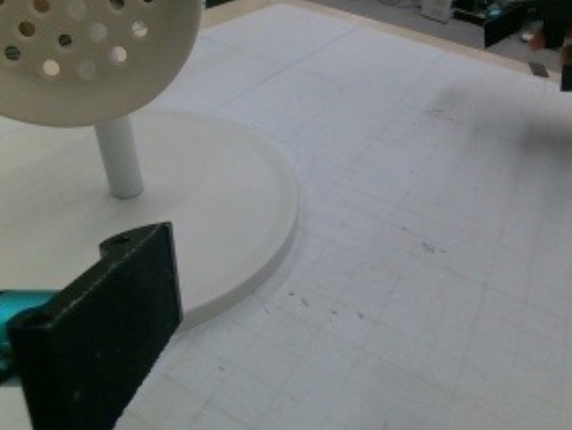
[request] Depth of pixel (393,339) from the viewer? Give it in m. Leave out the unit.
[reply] 0.220
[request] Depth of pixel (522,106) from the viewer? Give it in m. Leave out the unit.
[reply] 0.452
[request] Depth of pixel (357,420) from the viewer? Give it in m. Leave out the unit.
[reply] 0.187
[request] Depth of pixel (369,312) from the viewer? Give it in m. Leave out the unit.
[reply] 0.232
